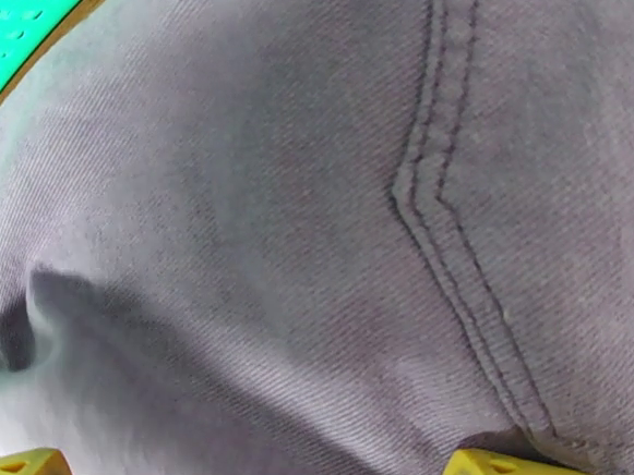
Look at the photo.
How far forward of the tool tip is the double-stitched back pocket at pixel x=552, y=154, along the tool axis? Roughly is fine.
=> 18 mm
State the lateral offset of the double-stitched back pocket at pixel x=552, y=154 with respect to the gripper tips. Roughly is fine.
=> 53 mm right
In the eye-in-hand camera, how far vertically is the double-stitched back pocket at pixel x=552, y=154 from the gripper's approach line? Roughly is fine.
=> 65 mm up
